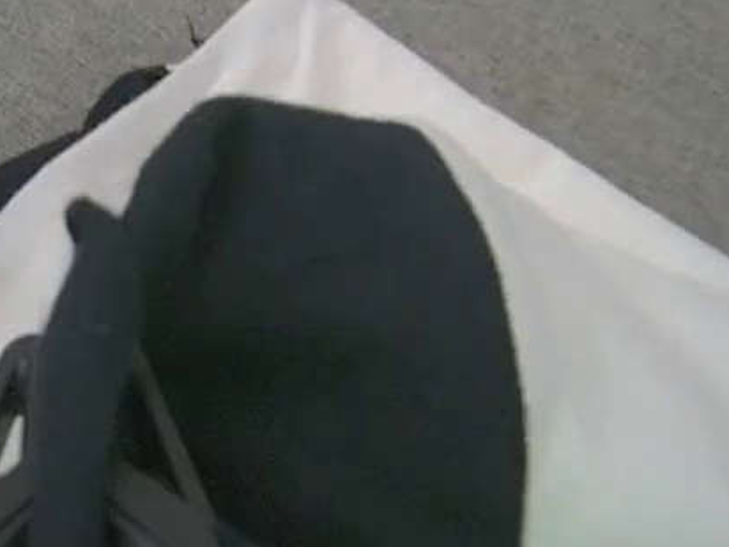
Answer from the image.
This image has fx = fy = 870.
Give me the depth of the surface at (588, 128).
Approximately 231mm.
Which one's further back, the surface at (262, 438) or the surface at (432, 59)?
The surface at (432, 59).
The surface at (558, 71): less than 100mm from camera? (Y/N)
N.
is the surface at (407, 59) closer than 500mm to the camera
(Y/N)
Y.
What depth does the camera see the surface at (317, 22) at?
Approximately 215mm.
